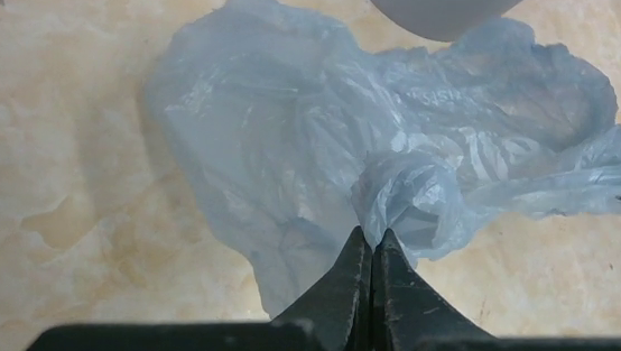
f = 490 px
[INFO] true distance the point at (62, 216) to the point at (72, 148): 1.8 in.
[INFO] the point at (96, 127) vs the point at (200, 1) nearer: The point at (96, 127).
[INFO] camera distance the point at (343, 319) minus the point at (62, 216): -9.5 in.
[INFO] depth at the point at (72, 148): 13.3 in.
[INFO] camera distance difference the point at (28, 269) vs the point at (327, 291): 8.3 in.
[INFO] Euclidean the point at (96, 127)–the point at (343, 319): 12.2 in.
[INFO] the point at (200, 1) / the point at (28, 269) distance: 9.2 in.
